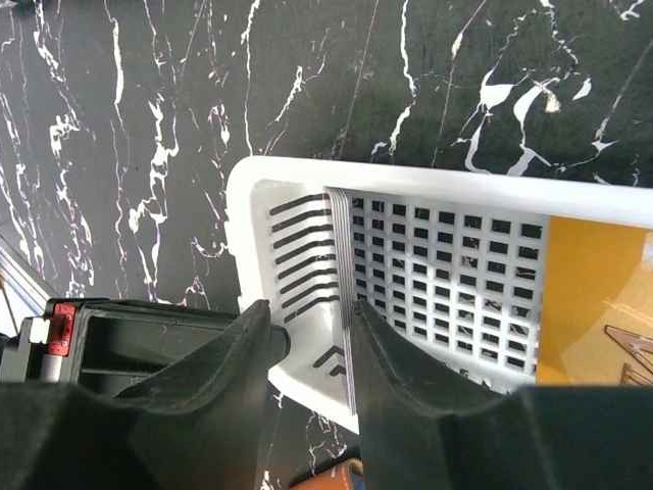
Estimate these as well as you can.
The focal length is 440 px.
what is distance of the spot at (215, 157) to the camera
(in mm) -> It's about 231 millimetres away.
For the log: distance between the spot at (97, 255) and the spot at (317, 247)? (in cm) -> roughly 27.1 centimetres
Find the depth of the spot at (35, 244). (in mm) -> It's roughly 470 millimetres from the lens.
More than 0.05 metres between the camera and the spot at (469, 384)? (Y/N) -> Y
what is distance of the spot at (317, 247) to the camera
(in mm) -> Close to 184 millimetres.
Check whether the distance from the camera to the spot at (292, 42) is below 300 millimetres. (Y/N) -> Y
